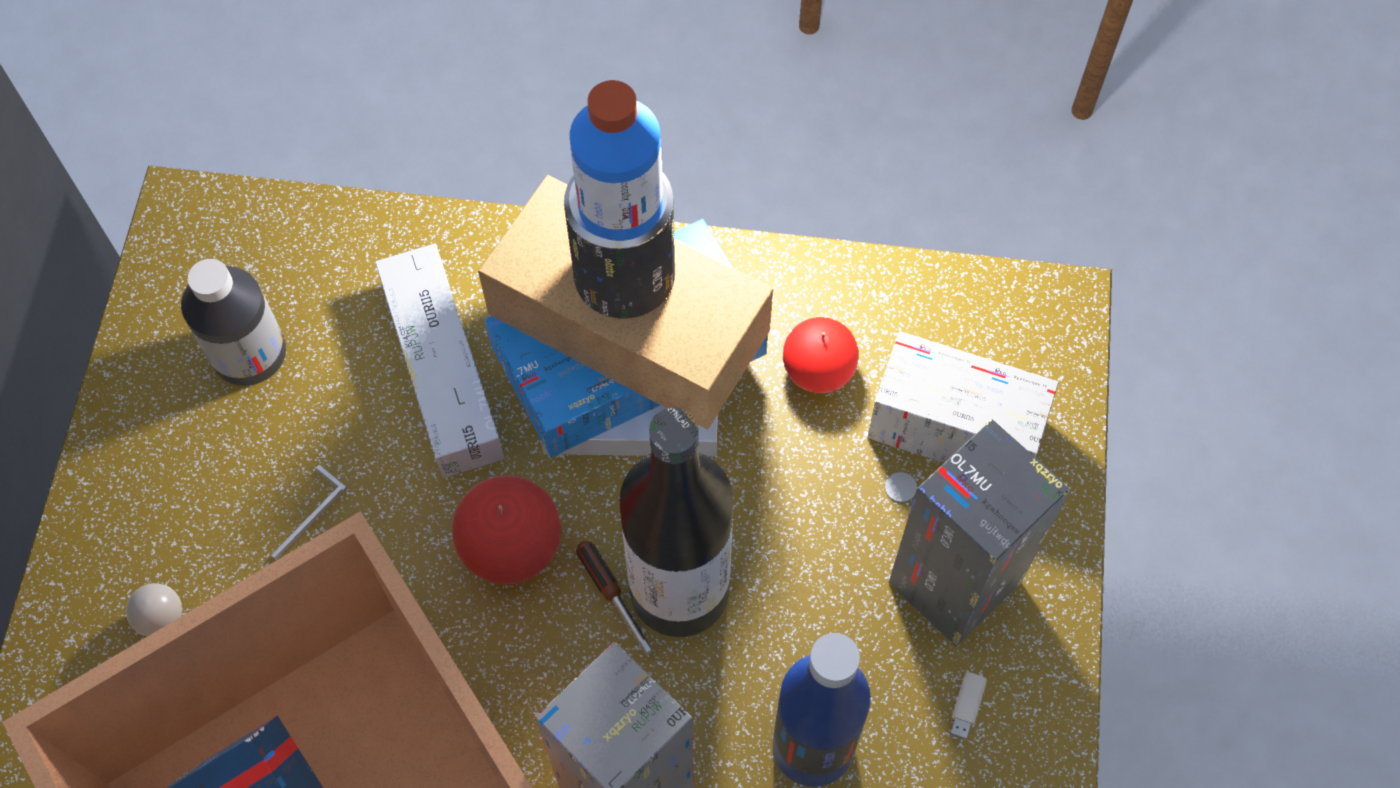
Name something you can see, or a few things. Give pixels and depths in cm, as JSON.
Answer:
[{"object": "bottle", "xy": [821, 712], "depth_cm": 110.4}]

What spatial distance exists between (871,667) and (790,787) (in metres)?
0.109

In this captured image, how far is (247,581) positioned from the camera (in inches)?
44.86

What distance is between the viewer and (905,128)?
2.252m

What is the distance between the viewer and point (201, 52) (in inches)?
90.71

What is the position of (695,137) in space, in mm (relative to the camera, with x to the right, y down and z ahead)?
(-6, -334, 2247)

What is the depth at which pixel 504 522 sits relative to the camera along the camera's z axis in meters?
1.258

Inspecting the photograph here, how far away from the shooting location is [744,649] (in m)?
1.295

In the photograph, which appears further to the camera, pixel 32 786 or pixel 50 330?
pixel 50 330

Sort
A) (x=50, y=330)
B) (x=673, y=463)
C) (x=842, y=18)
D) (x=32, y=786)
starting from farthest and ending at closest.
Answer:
(x=842, y=18) > (x=50, y=330) > (x=32, y=786) > (x=673, y=463)

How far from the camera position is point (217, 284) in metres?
1.283

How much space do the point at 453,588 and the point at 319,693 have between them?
12.5cm

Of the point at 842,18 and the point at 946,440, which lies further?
the point at 842,18

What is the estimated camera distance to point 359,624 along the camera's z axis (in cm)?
128.8

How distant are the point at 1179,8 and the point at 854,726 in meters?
1.519

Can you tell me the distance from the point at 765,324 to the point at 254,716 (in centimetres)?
47.6

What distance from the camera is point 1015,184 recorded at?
2216mm

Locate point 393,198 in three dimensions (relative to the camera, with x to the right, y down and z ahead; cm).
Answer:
(-26.0, -16.6, 146.2)
